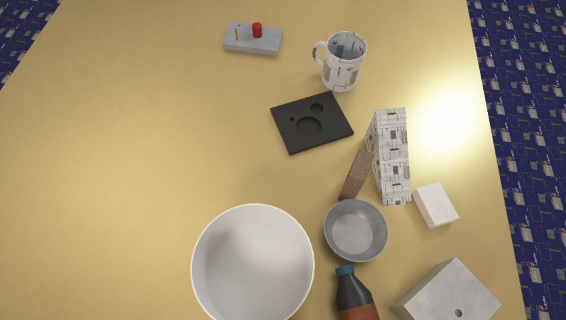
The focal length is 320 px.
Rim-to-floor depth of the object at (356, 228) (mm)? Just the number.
34
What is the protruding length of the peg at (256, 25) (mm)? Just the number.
29
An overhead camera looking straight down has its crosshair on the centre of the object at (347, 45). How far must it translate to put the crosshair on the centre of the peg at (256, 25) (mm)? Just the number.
233
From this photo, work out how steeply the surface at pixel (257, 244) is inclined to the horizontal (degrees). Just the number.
0
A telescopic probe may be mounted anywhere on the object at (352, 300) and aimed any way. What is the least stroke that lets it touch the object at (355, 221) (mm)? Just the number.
5
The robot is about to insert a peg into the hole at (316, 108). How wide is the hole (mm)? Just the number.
29
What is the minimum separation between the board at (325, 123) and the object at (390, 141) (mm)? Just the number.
23
